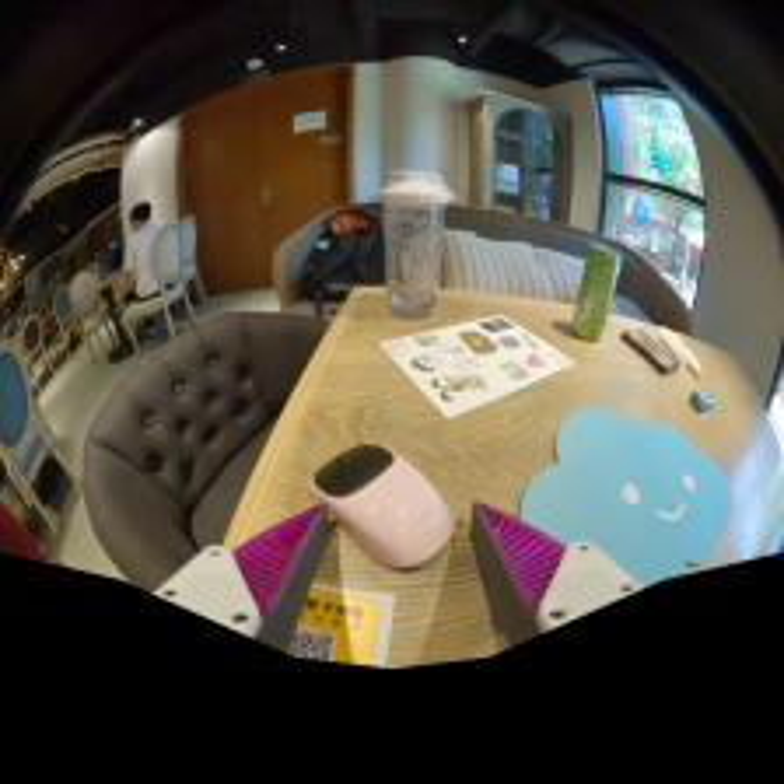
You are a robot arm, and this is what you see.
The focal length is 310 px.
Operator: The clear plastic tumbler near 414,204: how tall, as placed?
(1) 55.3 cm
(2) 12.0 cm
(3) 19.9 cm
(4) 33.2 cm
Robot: (3) 19.9 cm
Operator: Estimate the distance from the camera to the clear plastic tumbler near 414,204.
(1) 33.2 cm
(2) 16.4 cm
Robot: (1) 33.2 cm
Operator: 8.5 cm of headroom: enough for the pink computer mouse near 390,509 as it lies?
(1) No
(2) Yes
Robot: (2) Yes
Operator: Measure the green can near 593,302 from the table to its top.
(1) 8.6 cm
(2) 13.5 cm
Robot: (2) 13.5 cm
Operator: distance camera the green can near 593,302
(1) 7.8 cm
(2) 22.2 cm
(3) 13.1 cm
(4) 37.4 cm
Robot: (4) 37.4 cm
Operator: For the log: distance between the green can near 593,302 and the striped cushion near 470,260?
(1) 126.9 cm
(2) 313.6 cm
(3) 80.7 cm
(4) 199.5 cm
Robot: (3) 80.7 cm
